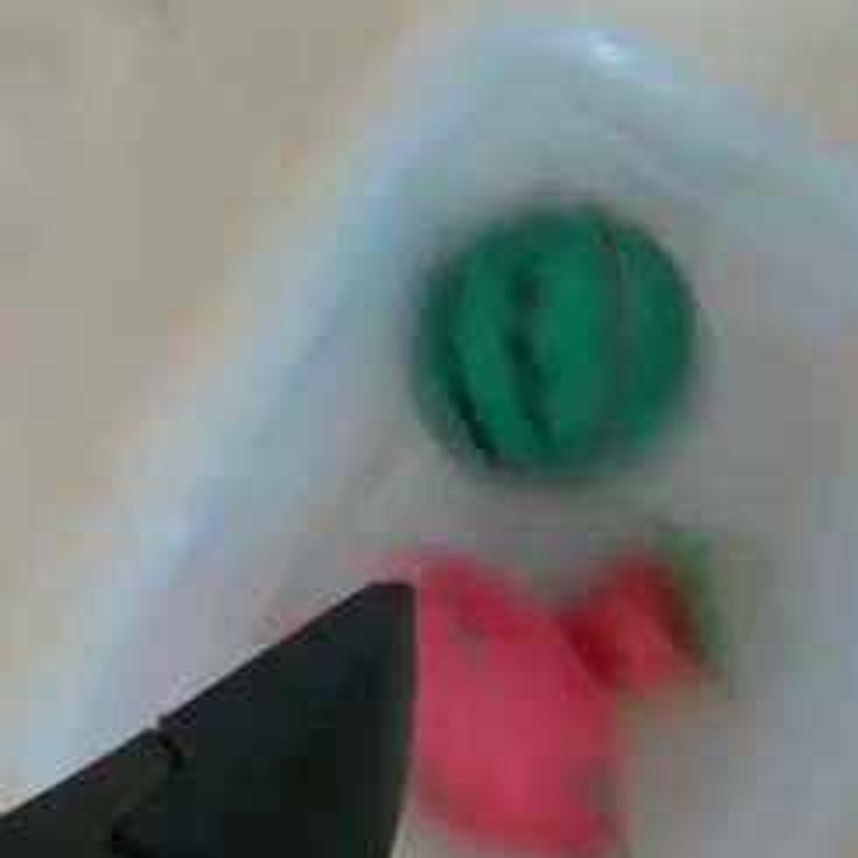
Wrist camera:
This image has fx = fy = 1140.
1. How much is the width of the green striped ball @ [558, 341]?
Approximately 57mm.
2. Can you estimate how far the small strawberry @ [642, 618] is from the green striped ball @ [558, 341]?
Approximately 65mm.
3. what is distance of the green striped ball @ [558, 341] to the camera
Approximately 213mm.
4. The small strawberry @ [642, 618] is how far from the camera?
Approximately 241mm.
